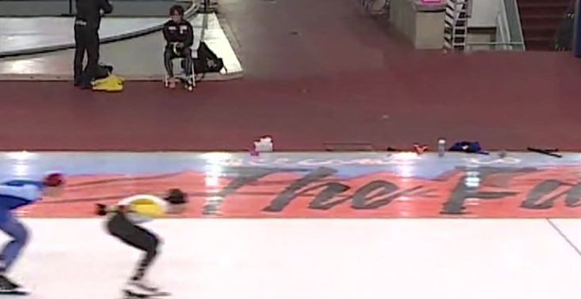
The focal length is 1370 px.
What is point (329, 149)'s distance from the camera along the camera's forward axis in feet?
47.7

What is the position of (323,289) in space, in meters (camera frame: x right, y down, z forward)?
(0.24, 1.02, 10.07)

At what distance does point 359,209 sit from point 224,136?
3.09 meters

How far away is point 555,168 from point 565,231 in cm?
223

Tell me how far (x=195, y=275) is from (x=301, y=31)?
447 inches

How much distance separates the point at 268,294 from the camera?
32.6 feet

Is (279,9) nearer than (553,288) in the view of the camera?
No

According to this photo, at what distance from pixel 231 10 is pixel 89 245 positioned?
1219cm

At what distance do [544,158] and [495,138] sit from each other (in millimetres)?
1092

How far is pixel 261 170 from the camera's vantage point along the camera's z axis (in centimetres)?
1349

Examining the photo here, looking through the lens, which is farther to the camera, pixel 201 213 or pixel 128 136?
pixel 128 136

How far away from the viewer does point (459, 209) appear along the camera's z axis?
12.3 metres

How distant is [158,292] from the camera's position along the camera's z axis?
385 inches

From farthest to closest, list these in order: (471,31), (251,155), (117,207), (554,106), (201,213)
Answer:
1. (471,31)
2. (554,106)
3. (251,155)
4. (201,213)
5. (117,207)

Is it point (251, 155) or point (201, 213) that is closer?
point (201, 213)

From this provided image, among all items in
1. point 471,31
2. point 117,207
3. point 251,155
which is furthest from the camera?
point 471,31

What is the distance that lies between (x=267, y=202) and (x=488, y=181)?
228 cm

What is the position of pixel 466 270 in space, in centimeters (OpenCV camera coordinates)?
(135, 93, 1070)

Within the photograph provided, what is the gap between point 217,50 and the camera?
63.0ft

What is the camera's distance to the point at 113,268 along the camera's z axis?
404 inches

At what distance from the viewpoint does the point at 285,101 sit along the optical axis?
1673cm

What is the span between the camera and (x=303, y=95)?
55.9 feet

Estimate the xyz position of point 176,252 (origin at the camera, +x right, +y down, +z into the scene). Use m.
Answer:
(-0.89, 0.81, 10.73)
